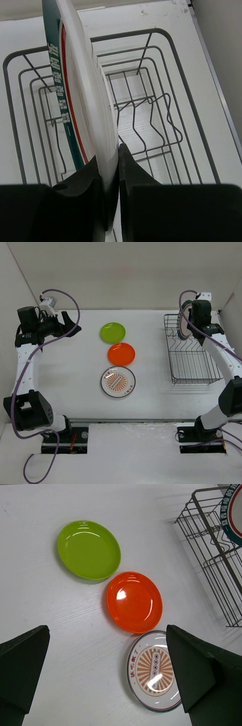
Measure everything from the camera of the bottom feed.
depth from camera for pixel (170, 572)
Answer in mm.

561 mm

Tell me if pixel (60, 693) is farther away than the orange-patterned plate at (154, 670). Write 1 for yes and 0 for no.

0

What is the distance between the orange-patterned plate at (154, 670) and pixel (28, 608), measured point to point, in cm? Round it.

31 cm

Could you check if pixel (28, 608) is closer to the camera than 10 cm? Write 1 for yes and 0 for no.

0

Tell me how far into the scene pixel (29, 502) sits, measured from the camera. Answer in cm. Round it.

43 cm

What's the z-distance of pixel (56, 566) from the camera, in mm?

419 mm

